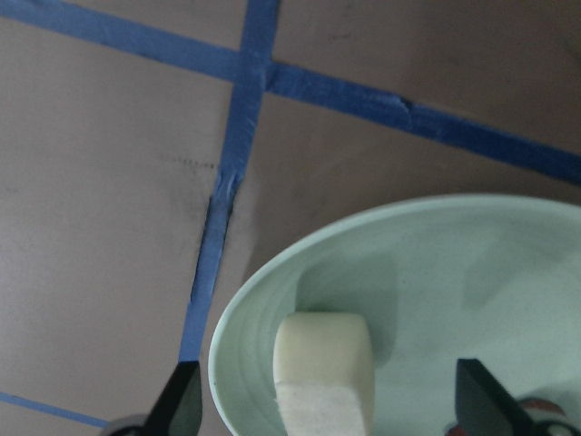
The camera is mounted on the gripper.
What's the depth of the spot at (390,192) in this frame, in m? Somewhere near 0.151 m.
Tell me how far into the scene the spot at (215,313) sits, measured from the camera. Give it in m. Looks like 0.195 m.
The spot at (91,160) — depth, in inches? Maybe 6.2 in.
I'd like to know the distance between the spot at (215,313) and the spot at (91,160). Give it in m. They're about 0.086 m apart.
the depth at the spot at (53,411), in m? Its depth is about 0.257 m.
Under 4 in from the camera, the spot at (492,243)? No.
